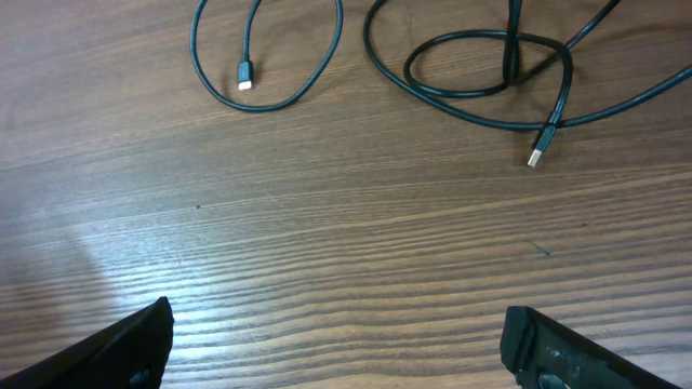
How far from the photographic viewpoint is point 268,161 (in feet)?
0.983

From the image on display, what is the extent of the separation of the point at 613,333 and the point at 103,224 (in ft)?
1.270

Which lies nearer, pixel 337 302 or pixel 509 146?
pixel 337 302

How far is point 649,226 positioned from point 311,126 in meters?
0.253

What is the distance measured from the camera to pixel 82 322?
0.269 metres

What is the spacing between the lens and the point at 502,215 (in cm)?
24.7

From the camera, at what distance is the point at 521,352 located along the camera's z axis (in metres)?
0.089

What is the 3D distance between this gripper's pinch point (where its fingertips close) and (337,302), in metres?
0.153

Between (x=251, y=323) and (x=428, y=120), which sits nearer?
(x=251, y=323)

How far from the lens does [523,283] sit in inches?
8.91

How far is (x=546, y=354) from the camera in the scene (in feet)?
0.257

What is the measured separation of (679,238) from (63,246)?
1.522ft

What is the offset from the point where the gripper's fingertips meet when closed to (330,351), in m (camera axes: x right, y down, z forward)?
(-0.008, 0.070, 0.136)

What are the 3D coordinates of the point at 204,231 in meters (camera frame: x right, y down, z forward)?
(-0.111, 0.031, 0.283)

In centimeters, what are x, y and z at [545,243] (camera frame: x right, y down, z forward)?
(13.6, 3.4, 23.4)

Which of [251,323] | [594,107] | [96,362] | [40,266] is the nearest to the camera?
[96,362]

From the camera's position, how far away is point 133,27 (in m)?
0.411

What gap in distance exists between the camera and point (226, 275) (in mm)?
265

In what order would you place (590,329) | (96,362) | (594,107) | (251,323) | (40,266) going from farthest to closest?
(40,266), (594,107), (251,323), (590,329), (96,362)

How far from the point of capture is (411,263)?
0.802 feet

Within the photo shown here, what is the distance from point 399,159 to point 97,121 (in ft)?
1.017

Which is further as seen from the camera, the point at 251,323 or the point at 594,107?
the point at 594,107

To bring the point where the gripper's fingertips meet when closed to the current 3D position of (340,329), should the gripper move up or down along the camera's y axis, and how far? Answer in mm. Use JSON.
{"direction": "down", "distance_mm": 56}

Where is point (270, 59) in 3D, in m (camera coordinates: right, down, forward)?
(-0.072, -0.133, 0.349)

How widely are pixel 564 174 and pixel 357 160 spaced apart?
0.153 metres

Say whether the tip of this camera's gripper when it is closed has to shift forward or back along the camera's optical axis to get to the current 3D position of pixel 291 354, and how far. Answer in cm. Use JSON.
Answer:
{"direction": "forward", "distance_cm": 13.9}

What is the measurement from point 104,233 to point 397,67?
0.295 metres
